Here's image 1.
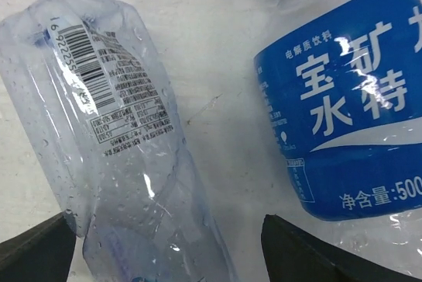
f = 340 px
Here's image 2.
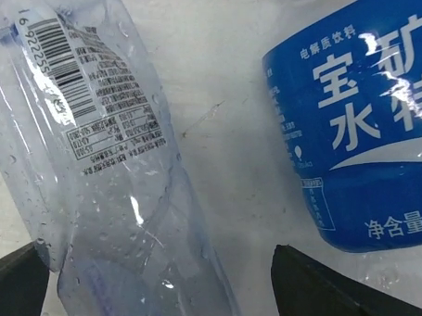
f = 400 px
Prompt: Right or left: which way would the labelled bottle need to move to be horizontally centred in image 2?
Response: right

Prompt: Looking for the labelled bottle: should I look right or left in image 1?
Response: left

